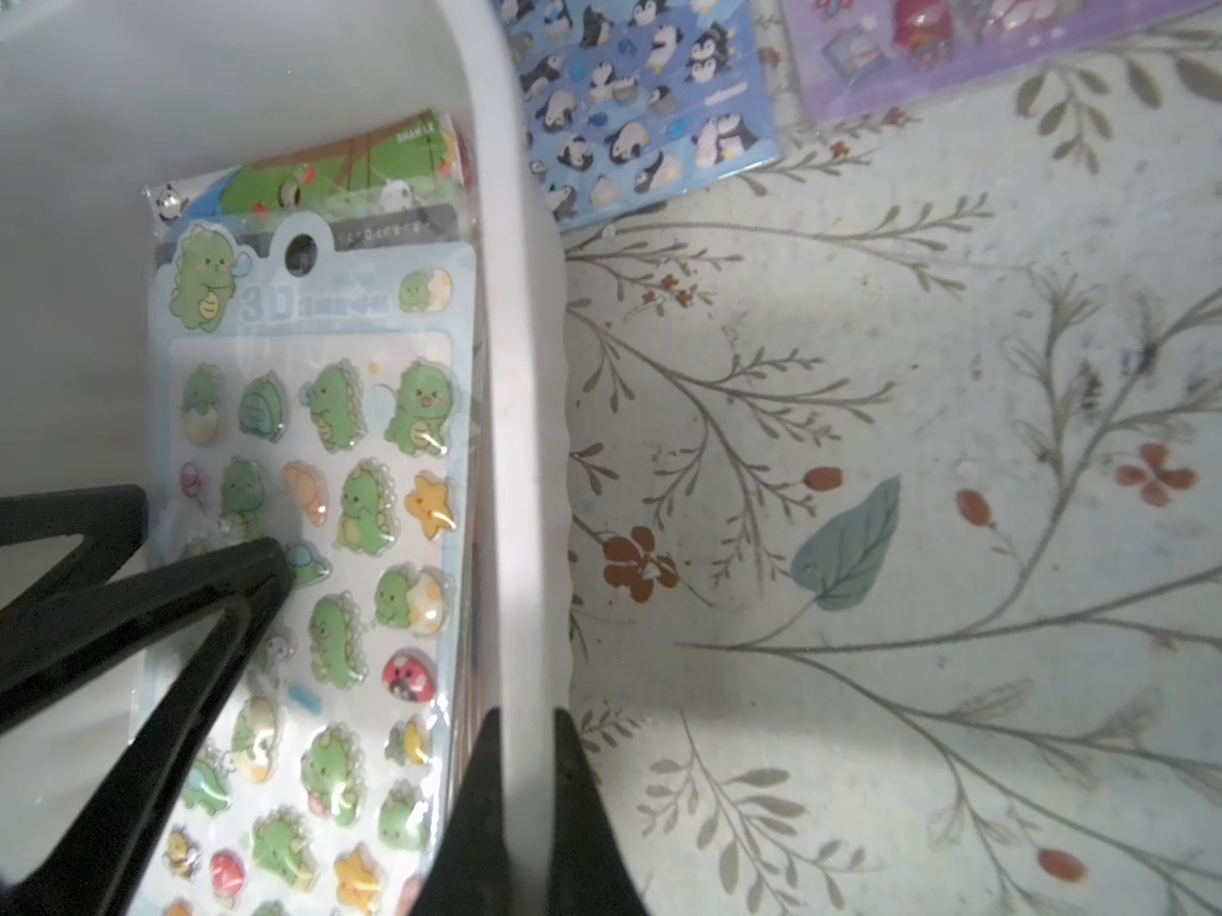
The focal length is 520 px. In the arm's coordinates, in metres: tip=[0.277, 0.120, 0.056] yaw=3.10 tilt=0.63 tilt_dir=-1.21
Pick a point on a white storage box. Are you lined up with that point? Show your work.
White storage box: at (117, 91)
Where the gripper would land, going straight down: (536, 740)
Error right in the picture ≈ -0.084 m
Error up in the picture ≈ 0.118 m
Picture right, in the arm's axes = (cos(yaw), sin(yaw)) = (cos(3.10), sin(3.10)) = (-0.999, 0.042)
Picture up, in the arm's axes = (-sin(yaw), cos(yaw)) = (-0.042, -0.999)
Move = error right · picture right + error up · picture up = -0.084 · (-0.999, 0.042) + 0.118 · (-0.042, -0.999) = (0.079, -0.121) m
Goal = tip + move = (0.277, 0.120) + (0.079, -0.121) = (0.356, -0.001) m
Length of the move = √(0.079² + (-0.121)²) = 0.145 m
Lined up (within 0.02 m)? 0.145 ≥ 0.02, so no
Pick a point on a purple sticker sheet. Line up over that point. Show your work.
Purple sticker sheet: at (884, 45)
Where the gripper would land, going straight down: (536, 740)
Error right in the picture ≈ 0.076 m
Error up in the picture ≈ 0.146 m
Picture right, in the arm's axes = (cos(yaw), sin(yaw)) = (cos(3.10), sin(3.10)) = (-0.999, 0.042)
Picture up, in the arm's axes = (-sin(yaw), cos(yaw)) = (-0.042, -0.999)
Move = error right · picture right + error up · picture up = 0.076 · (-0.999, 0.042) + 0.146 · (-0.042, -0.999) = (-0.082, -0.143) m
Goal = tip + move = (0.277, 0.120) + (-0.082, -0.143) = (0.195, -0.023) m
Length of the move = √((-0.082)² + (-0.143)²) = 0.165 m
Lined up already (within 0.02 m)? 0.165 ≥ 0.02, so no
